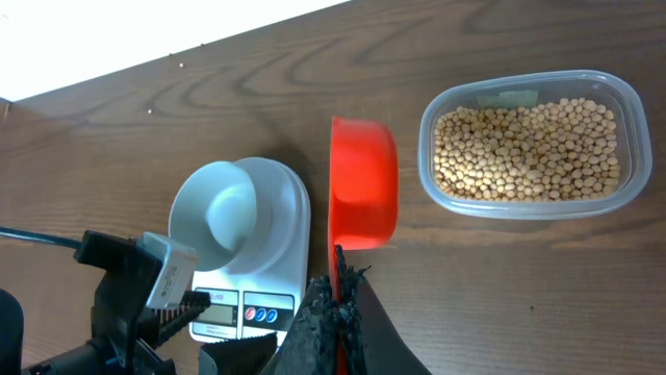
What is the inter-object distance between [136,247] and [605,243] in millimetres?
370

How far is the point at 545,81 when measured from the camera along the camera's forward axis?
27.3cm

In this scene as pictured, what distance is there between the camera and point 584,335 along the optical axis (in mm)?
274

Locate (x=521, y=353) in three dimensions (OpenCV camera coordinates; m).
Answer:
(0.165, 0.144, 0.287)

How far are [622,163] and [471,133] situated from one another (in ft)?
0.359

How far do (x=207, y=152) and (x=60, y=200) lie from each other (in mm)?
349

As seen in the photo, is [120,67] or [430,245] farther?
[120,67]

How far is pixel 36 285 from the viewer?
22.79 inches

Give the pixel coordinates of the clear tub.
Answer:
[629,115]

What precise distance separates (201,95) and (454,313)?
0.483 metres

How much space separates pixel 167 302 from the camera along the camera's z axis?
8.86 inches

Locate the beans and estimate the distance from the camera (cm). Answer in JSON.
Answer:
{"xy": [526, 151], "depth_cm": 28.2}

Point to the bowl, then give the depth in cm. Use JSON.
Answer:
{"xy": [224, 214], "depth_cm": 40.7}

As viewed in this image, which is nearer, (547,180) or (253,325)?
(547,180)

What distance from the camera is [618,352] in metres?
0.263

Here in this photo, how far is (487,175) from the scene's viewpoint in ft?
0.931

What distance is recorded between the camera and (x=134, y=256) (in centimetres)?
22.4

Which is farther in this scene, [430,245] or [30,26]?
[30,26]

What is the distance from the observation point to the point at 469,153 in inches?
11.68

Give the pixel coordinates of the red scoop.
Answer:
[364,182]

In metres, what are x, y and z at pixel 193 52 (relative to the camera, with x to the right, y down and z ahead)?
(-0.241, -0.235, 0.593)

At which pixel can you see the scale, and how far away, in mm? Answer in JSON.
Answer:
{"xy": [293, 245], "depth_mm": 376}
